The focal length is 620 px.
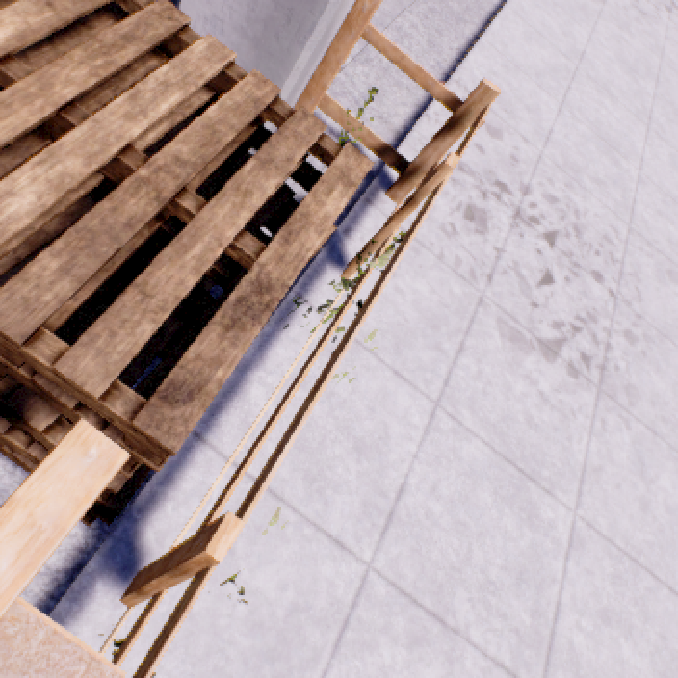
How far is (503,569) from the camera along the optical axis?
392cm

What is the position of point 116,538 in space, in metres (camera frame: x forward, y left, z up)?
(2.86, 1.06, -0.94)

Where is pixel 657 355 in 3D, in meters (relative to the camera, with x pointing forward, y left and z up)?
(5.93, -2.92, -0.15)

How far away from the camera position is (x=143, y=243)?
255 cm

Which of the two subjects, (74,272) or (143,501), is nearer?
(74,272)

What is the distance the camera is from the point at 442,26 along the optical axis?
7.31m

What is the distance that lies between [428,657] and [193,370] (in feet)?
7.38

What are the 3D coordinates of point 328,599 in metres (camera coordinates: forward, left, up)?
(3.25, 0.07, -1.36)

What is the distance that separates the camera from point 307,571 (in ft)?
10.7

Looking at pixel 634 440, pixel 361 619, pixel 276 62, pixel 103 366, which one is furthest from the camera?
pixel 634 440

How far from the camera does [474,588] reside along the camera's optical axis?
12.3 feet

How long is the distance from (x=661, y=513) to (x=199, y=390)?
13.8 feet

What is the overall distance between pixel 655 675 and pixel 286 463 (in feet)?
9.18

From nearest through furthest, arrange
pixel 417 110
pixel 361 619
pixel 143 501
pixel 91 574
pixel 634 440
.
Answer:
1. pixel 91 574
2. pixel 143 501
3. pixel 361 619
4. pixel 634 440
5. pixel 417 110

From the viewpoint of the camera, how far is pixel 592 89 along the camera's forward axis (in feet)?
26.9

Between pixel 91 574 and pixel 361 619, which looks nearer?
pixel 91 574

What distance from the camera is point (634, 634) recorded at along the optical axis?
13.8 ft

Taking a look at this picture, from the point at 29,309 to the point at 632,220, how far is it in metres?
6.67

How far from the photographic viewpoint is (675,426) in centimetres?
553

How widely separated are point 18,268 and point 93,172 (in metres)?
0.67

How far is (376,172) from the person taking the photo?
5.38 meters

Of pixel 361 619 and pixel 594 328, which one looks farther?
pixel 594 328

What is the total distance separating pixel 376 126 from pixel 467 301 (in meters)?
1.96
